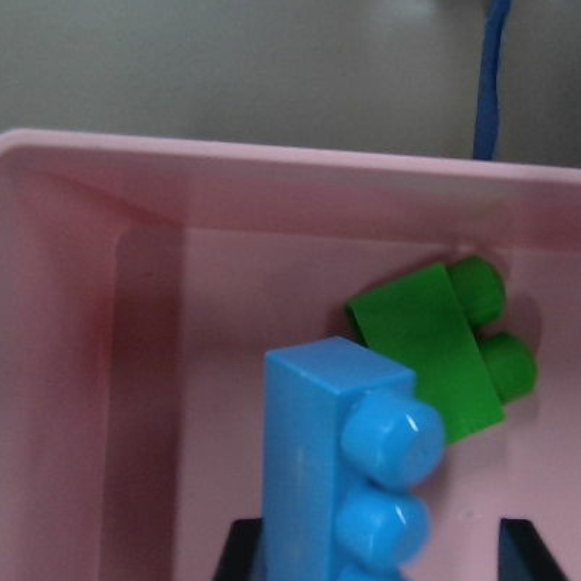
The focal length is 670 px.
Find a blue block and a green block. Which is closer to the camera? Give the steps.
Blue block: at (353, 439), depth ≈ 18.8 cm
Green block: at (416, 319), depth ≈ 26.5 cm
Depths: 18.8 < 26.5
Answer: blue block
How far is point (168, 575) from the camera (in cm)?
28.5
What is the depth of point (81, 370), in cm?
24.8
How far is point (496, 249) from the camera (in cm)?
29.8
